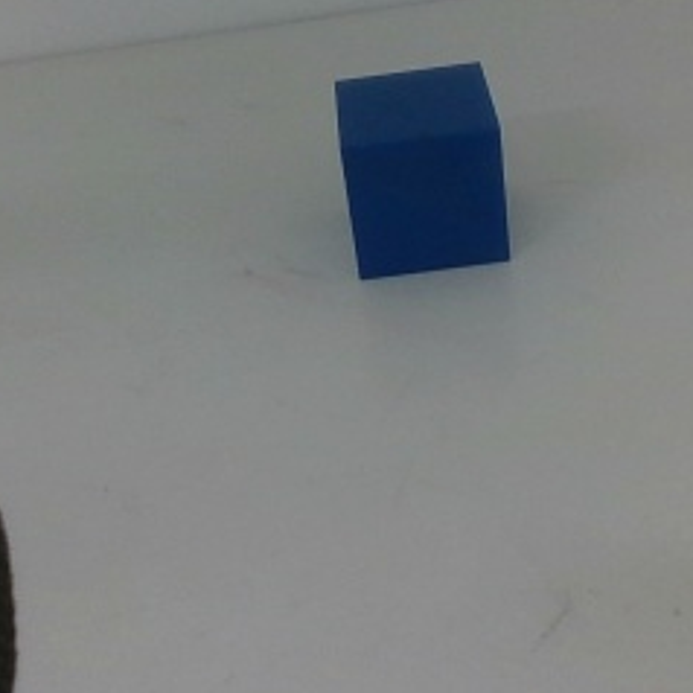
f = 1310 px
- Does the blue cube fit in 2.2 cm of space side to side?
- nope
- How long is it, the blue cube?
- Looks like 6.9 cm.
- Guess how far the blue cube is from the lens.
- Somewhere near 41.0 cm.
